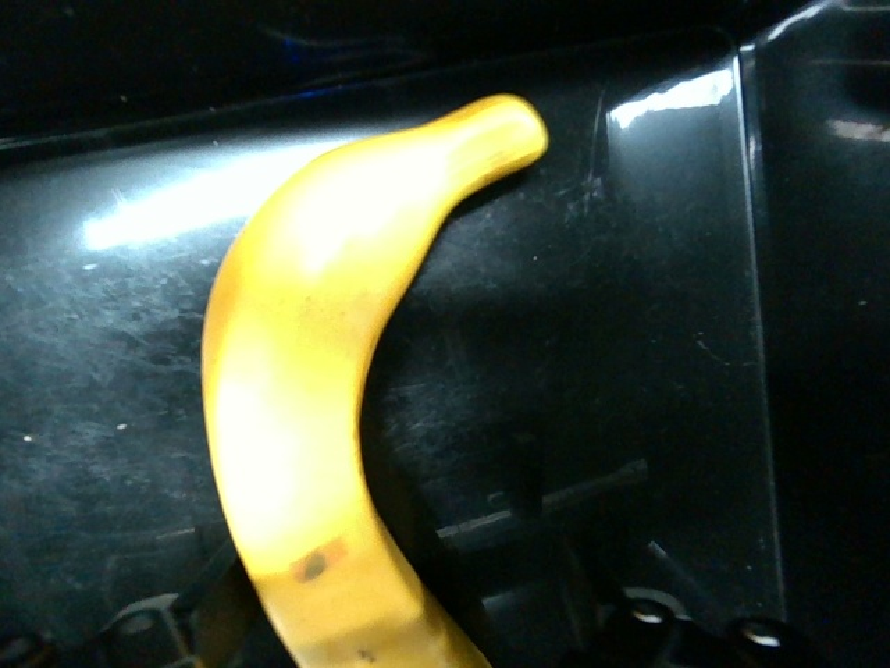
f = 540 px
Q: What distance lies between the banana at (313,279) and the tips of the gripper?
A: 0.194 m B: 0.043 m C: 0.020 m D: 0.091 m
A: D
